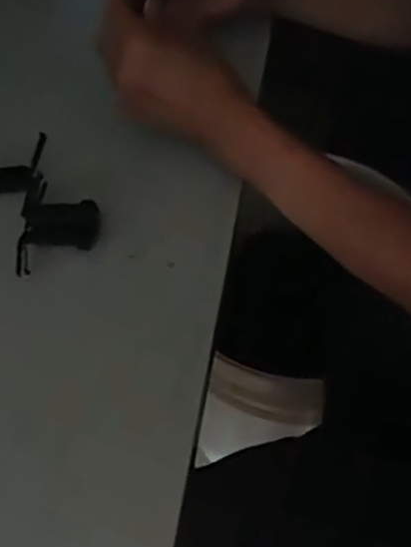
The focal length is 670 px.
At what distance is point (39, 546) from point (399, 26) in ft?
1.665

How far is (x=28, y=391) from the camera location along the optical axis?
1.293 ft

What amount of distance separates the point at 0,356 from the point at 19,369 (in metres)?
0.015

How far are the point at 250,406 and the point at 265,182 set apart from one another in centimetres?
29.7

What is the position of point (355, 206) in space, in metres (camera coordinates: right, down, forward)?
(0.097, -0.043, 0.424)

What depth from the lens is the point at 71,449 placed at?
38.4 centimetres

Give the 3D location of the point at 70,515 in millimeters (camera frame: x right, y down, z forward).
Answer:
(-71, 128, 369)

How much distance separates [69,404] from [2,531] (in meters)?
0.072

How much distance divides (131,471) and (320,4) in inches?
17.13

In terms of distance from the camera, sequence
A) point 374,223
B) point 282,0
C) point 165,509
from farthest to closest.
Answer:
point 282,0
point 374,223
point 165,509

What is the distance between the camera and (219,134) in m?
0.454

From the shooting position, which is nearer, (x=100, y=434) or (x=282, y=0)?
(x=100, y=434)

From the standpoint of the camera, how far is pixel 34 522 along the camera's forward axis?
365 millimetres

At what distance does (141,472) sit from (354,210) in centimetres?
20.4

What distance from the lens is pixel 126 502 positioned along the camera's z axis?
0.372 meters

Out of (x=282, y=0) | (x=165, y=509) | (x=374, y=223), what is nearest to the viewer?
(x=165, y=509)

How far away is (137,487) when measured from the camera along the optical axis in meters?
0.375

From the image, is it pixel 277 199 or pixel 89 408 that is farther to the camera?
pixel 277 199

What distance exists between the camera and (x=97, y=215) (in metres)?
0.448

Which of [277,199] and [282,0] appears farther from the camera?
[282,0]

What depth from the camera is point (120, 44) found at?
17.66 inches

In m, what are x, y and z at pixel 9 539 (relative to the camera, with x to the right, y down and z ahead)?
(-0.100, 0.136, 0.359)

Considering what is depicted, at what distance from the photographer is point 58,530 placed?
365 millimetres
